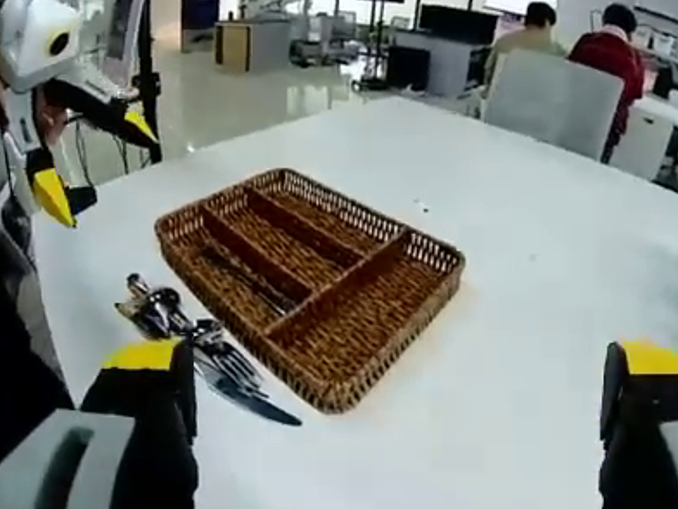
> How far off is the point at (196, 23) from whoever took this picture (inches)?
210.6
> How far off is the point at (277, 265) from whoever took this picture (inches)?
16.9
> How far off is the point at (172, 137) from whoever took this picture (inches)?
116.2
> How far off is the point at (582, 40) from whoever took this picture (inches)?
59.2
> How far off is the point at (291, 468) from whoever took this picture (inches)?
11.2
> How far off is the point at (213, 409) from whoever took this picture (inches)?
12.8
